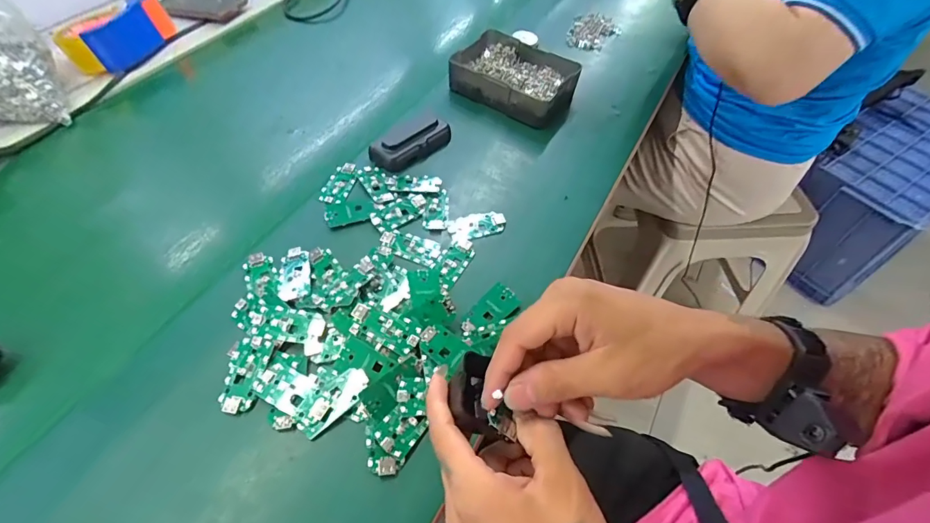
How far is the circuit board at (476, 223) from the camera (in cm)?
48.9
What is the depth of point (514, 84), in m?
0.604
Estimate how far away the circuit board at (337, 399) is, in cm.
36.5
